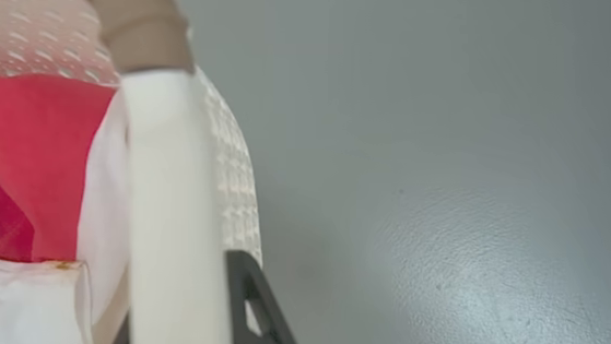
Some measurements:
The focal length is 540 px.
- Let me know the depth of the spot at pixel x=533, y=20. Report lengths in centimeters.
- 42.8cm
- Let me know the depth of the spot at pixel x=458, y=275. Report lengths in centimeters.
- 40.3cm
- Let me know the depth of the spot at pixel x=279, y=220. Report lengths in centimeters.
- 41.5cm
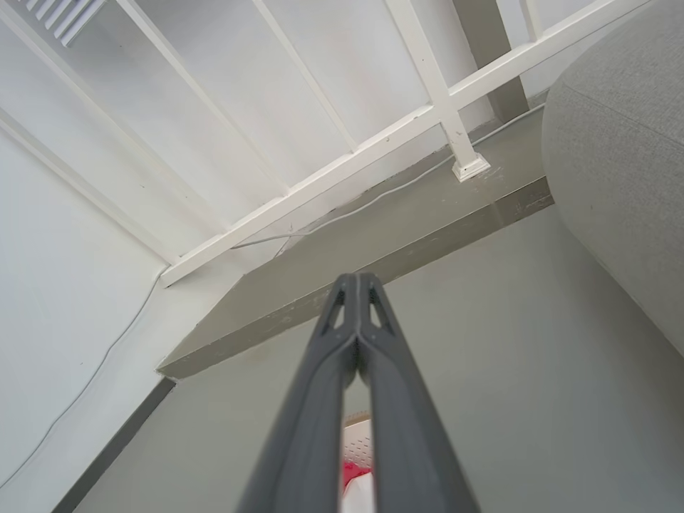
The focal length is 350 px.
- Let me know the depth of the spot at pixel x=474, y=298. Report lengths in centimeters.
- 65.5cm
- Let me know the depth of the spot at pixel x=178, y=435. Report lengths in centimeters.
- 88.3cm
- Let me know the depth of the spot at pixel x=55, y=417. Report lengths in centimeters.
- 88.1cm
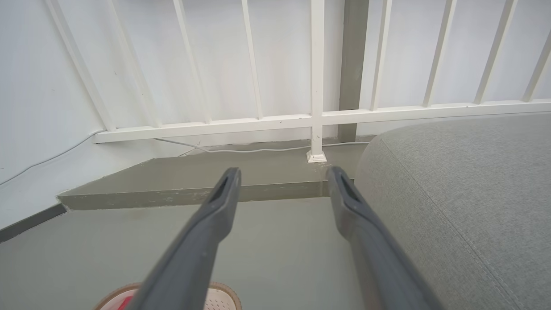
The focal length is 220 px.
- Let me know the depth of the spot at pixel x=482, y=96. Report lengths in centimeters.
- 72.7cm
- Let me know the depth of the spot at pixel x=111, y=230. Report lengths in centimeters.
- 74.0cm
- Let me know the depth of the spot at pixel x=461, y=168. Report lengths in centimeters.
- 31.9cm
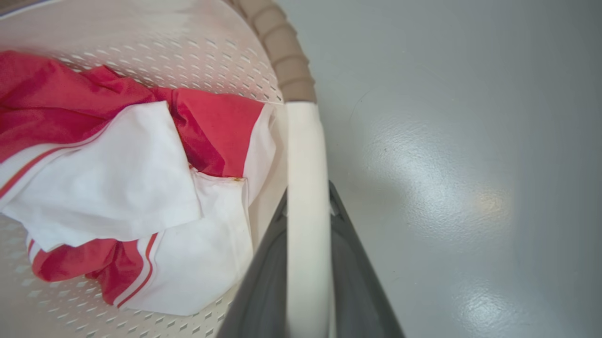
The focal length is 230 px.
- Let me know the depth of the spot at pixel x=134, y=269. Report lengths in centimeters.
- 18.7cm
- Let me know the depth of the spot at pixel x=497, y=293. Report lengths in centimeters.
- 18.7cm
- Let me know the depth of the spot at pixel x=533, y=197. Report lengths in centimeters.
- 17.5cm
